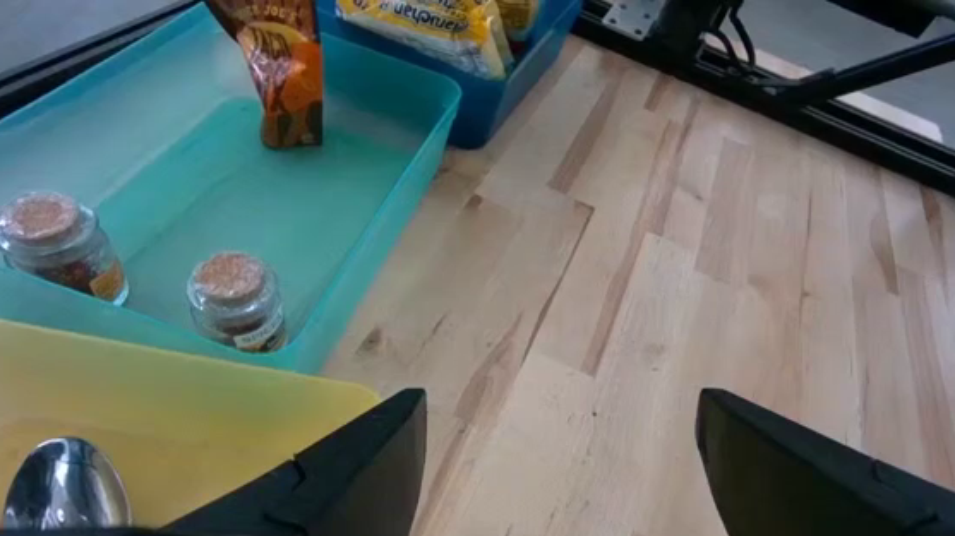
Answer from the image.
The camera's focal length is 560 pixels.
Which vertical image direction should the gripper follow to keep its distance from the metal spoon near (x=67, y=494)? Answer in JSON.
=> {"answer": "up"}
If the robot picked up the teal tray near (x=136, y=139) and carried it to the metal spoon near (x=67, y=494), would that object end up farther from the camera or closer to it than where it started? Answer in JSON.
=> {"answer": "closer"}
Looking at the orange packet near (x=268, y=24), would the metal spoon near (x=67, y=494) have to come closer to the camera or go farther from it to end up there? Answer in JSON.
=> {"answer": "farther"}
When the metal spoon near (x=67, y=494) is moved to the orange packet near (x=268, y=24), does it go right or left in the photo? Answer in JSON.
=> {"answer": "right"}
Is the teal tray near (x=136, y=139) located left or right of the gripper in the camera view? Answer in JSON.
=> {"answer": "left"}
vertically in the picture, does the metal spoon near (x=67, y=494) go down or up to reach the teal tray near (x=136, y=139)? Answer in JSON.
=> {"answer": "up"}
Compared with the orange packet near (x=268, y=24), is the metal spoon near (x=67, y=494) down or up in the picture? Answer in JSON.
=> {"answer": "down"}
